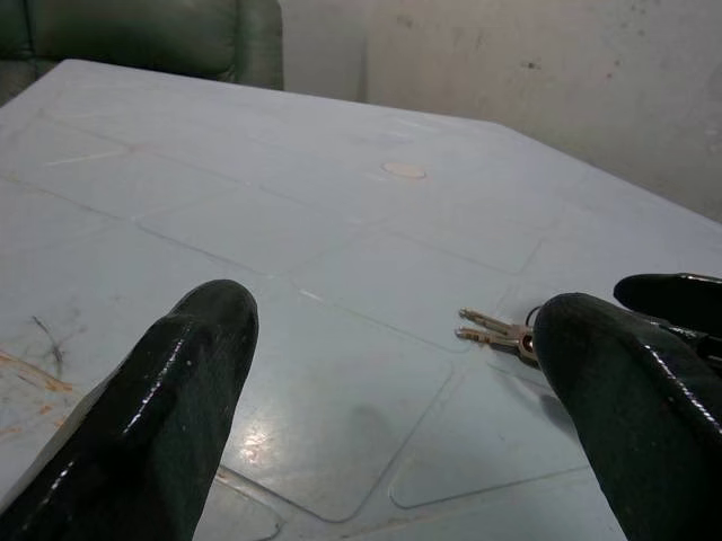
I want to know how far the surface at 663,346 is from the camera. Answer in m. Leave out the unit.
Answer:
0.071
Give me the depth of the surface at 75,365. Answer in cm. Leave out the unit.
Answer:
17.8
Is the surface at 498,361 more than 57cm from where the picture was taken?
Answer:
no
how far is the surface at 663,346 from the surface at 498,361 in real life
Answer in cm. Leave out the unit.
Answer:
16.6
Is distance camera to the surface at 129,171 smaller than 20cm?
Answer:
no
